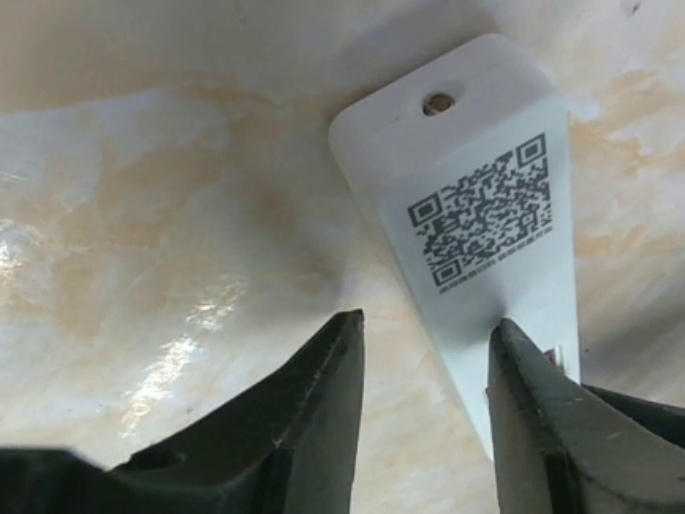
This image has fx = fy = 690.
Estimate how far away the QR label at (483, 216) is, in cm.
11.9
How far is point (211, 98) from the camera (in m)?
0.100
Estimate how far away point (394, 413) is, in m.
0.209
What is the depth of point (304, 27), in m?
0.099
